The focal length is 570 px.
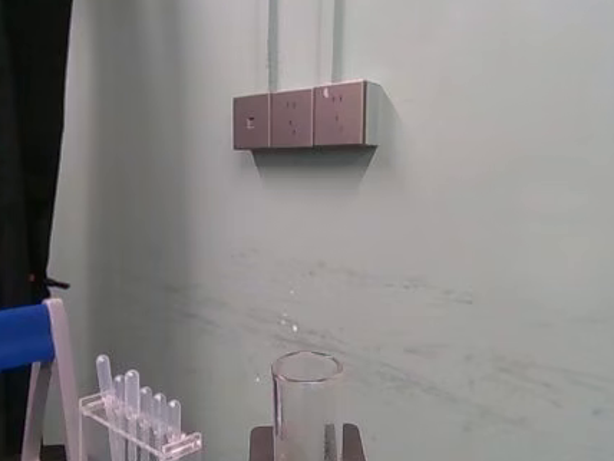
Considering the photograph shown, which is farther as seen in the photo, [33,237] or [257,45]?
[33,237]

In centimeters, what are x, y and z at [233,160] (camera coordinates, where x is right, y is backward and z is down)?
(-13.3, -100.7, -12.5)

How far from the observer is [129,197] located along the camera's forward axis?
124.0 cm

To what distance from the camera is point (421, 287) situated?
0.77 m

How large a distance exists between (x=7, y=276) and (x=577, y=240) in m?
0.87

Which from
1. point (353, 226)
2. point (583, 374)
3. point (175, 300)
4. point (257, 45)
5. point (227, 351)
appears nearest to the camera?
point (583, 374)

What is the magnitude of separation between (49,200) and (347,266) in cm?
73.9

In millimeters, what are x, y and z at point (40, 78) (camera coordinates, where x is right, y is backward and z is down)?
(-546, -1130, -313)

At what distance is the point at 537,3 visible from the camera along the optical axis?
657 millimetres

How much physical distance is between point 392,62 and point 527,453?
20.76 inches

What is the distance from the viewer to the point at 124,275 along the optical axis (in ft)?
4.17

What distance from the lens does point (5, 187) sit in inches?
36.85

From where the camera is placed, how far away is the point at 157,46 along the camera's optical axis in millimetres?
1145

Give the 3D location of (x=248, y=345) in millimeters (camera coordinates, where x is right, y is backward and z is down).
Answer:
(-105, -1005, 206)

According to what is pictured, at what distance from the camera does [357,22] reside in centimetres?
81.6

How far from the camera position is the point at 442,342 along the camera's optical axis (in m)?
0.76

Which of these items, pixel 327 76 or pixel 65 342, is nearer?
pixel 65 342

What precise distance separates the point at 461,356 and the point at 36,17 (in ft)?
3.35

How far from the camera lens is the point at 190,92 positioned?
3.543 ft

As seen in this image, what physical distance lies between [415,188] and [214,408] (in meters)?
0.60

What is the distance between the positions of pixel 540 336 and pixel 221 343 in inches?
23.00

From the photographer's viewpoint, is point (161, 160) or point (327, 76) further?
point (161, 160)

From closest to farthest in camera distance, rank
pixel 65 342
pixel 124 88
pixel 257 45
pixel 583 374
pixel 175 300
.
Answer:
pixel 583 374 → pixel 65 342 → pixel 257 45 → pixel 175 300 → pixel 124 88
